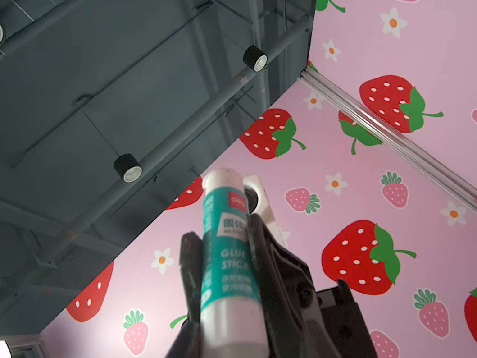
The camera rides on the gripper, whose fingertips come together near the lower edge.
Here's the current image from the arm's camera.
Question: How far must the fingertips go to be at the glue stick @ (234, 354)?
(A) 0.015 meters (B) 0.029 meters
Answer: (A)

